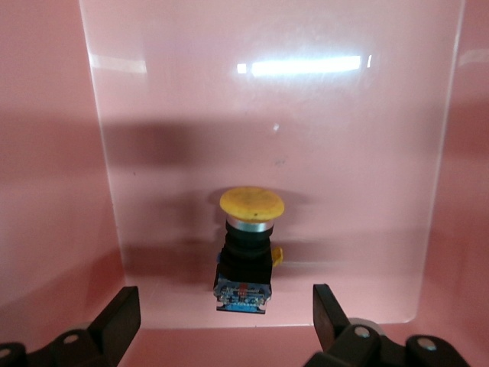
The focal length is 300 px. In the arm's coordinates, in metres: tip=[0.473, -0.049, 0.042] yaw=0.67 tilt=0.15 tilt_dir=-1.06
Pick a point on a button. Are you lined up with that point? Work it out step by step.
Button: at (248, 248)
Where the gripper would land: (229, 271)
Gap right in the image ≈ 0.012 m
Gap up in the image ≈ 0.015 m
Image right, in the arm's axes = (cos(yaw), sin(yaw)) = (cos(0.67), sin(0.67)) = (0.784, 0.621)
Image up, in the arm's axes = (-sin(yaw), cos(yaw)) = (-0.621, 0.784)
Move = gap right × image right + gap up × image up = 0.012 × (0.784, 0.621) + 0.015 × (-0.621, 0.784) = (0.000, 0.019) m
Goal = tip + move = (0.473, -0.049) + (0.000, 0.019) = (0.473, -0.030) m
Length of the move = √(0.000² + 0.019²) = 0.019 m
Lined up (within 0.02 m)? 0.019 < 0.02, so yes
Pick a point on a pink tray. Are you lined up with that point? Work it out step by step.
Pink tray: at (62, 192)
Where the gripper would land: (229, 271)
Gap right in the image ≈ -0.088 m
Gap up in the image ≈ 0.057 m
Image right, in the arm's axes = (cos(yaw), sin(yaw)) = (cos(0.67), sin(0.67)) = (0.784, 0.621)
Image up, in the arm's axes = (-sin(yaw), cos(yaw)) = (-0.621, 0.784)
Move = gap right × image right + gap up × image up = -0.088 × (0.784, 0.621) + 0.057 × (-0.621, 0.784) = (-0.104, -0.010) m
Goal = tip + move = (0.473, -0.049) + (-0.104, -0.010) = (0.369, -0.059) m
Length of the move = √((-0.104)² + (-0.010)²) = 0.104 m
Lined up (within 0.02 m)? 0.104 ≥ 0.02, so no
